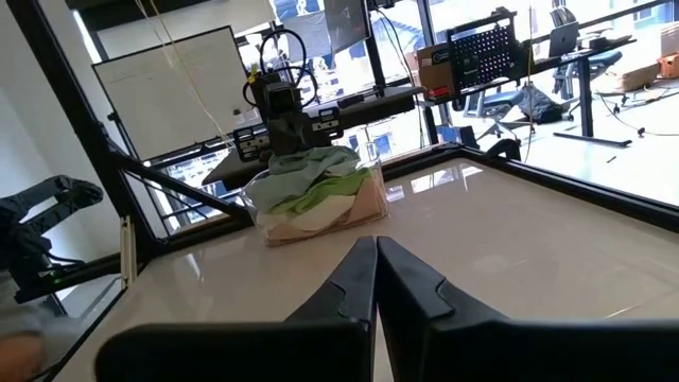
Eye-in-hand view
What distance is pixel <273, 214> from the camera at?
I'd say 59 centimeters.
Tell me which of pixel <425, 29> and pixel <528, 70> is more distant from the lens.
That's pixel <425, 29>.
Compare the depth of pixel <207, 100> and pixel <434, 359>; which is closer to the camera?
Pixel <434, 359> is nearer.
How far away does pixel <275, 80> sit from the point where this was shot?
That's 59 centimeters.
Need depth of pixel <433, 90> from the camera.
I'd estimate 235 centimeters.
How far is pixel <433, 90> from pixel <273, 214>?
roughly 204 centimeters
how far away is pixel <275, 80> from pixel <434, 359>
Looks like 60 centimeters.
